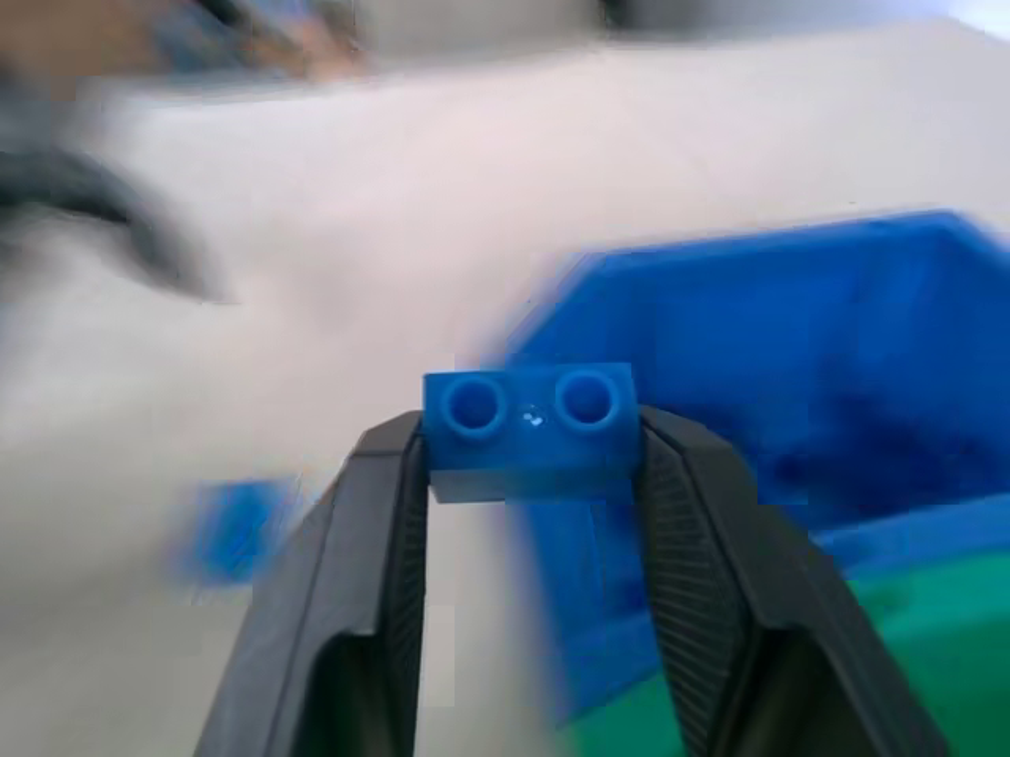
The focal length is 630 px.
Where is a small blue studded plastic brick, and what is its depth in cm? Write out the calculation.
Position in the image: (531, 431)
Edge pixels: (425, 436), (638, 428)
Span in the image = √((638 − 425)² + (436 − 428)²) = 213 px
Real span ≈ 3.1 cm
Distance from the camera = focal length × real span ÷ span in the image = 630 × 3.1 ÷ 213 = 9.2 cm
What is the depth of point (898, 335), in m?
0.231
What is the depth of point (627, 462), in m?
0.090
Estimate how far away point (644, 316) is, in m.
0.213
